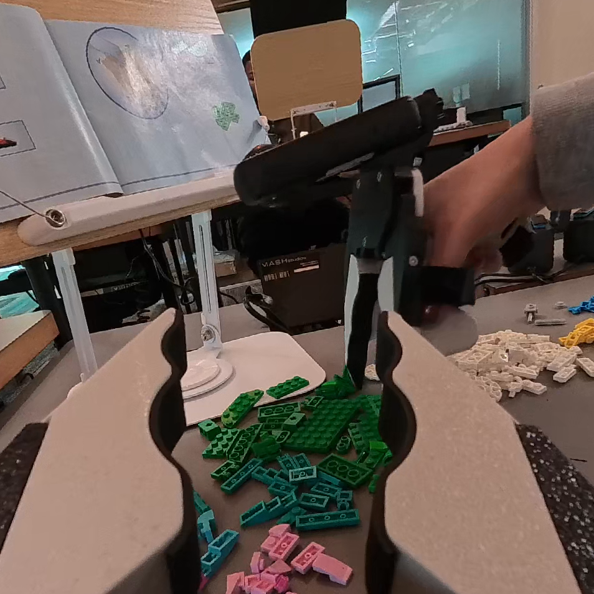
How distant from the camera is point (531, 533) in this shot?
2.71 inches

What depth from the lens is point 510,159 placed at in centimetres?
30.7

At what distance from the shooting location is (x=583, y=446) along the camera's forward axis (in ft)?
0.899

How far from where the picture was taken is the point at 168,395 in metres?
0.097

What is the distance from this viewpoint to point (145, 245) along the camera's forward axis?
181.1cm
